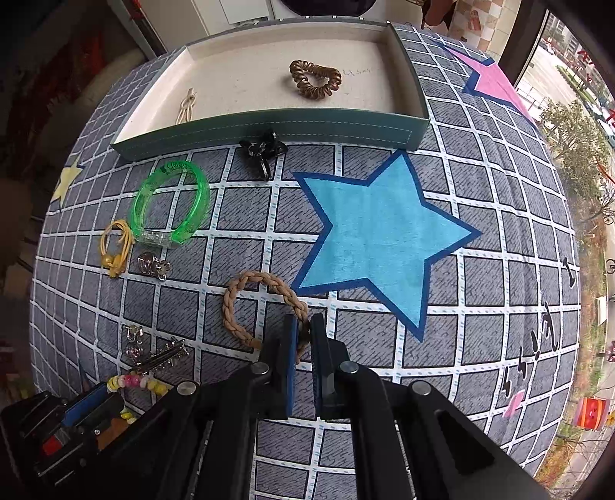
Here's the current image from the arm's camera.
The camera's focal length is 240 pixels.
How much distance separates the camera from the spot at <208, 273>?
15.2 centimetres or so.

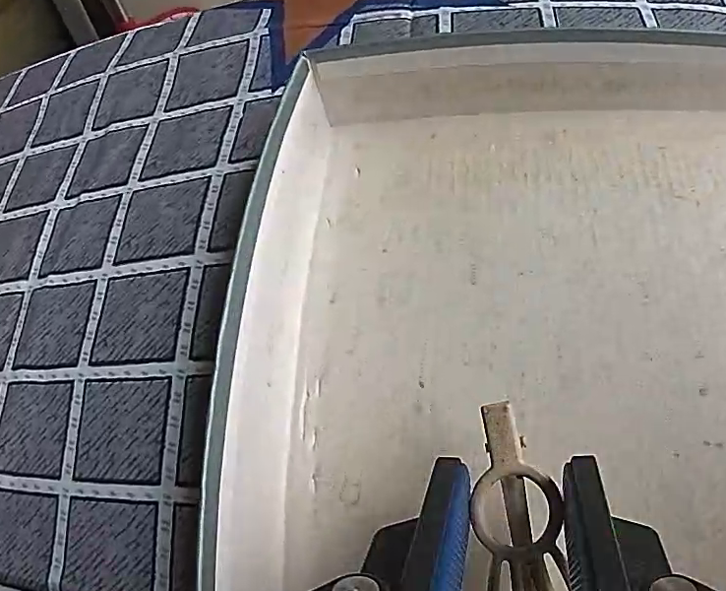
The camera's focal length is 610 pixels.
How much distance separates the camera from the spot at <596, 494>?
9.2 centimetres or so.

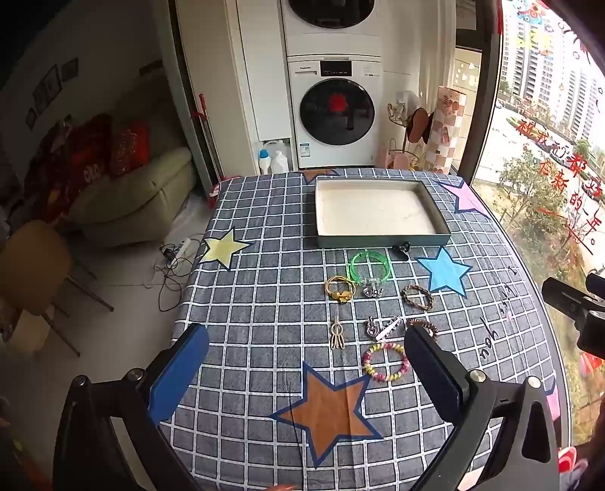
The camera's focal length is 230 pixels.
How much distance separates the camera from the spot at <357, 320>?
36.4 centimetres or so.

